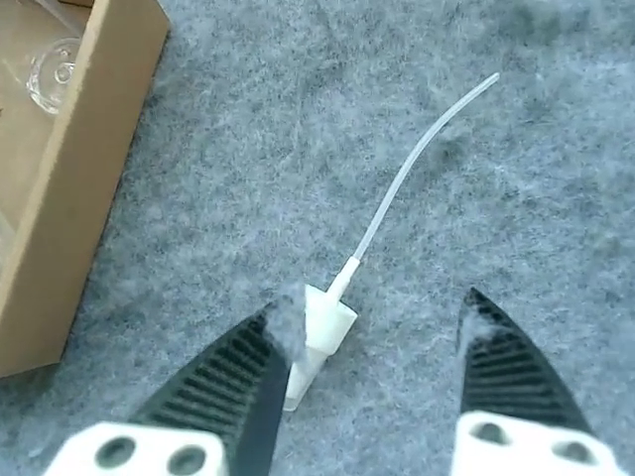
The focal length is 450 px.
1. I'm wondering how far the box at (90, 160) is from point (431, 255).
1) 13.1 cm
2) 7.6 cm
1
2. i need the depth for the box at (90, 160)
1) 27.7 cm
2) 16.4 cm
2
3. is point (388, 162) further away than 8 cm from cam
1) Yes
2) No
1
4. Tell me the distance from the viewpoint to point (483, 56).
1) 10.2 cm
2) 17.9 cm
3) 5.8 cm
2
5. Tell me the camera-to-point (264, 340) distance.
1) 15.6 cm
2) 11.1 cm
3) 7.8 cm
2
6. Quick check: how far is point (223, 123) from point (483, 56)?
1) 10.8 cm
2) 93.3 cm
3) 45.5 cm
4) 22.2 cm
1
